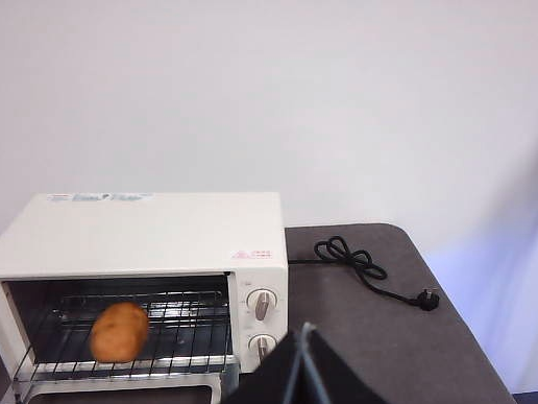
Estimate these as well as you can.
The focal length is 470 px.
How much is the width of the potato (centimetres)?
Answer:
6.5
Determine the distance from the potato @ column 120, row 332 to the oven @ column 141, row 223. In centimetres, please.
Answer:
15.2
